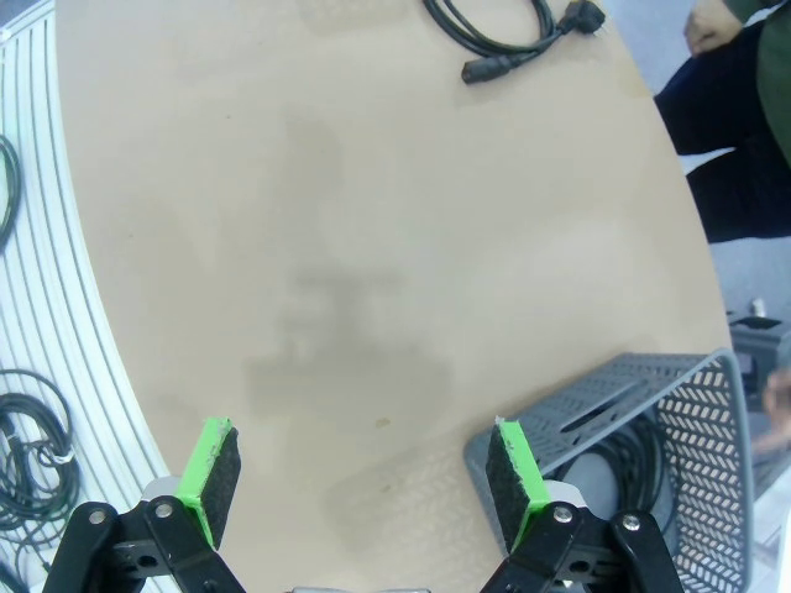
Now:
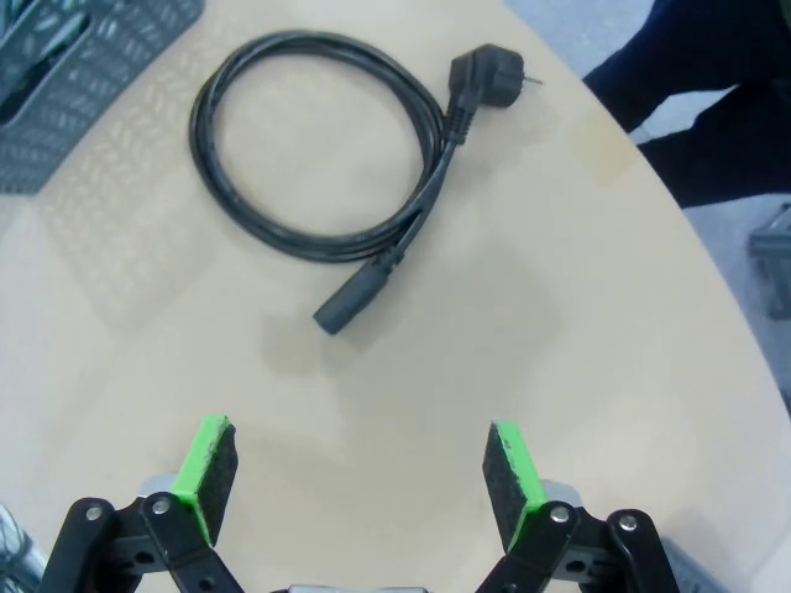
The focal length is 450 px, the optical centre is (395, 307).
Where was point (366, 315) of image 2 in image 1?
[487, 86]
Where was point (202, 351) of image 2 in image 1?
[374, 60]
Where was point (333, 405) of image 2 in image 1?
[448, 123]
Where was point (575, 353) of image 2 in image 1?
[595, 167]
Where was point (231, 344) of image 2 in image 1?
[397, 64]
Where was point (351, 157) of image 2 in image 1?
[503, 17]
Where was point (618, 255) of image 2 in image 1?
[628, 131]
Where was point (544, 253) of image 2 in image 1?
[589, 108]
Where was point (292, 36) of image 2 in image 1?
out of view
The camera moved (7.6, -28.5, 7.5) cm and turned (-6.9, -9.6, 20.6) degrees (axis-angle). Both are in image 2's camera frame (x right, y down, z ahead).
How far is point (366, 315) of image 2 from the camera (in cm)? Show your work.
In image 1: (487, 86)
Lens distortion: too large to triangulate
Depth by eye: about 26.7 cm
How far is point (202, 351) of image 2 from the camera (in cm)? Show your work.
In image 1: (374, 60)
Lens distortion: too large to triangulate
Depth by eye: about 26.8 cm
